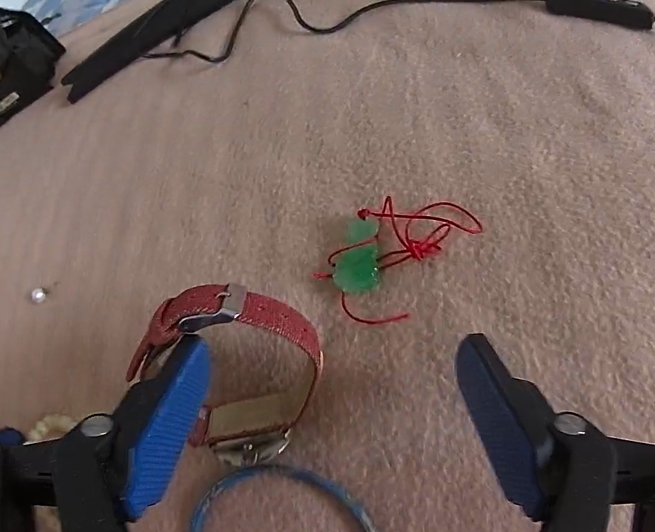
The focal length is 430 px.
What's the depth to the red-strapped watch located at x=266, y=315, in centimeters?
12.0

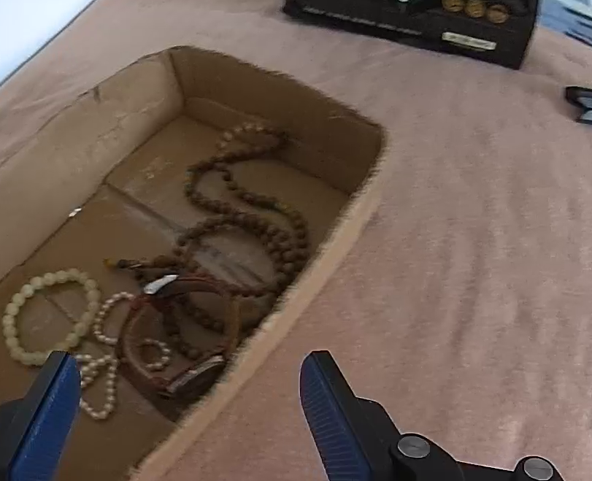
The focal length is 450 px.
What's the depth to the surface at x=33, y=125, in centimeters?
32.1

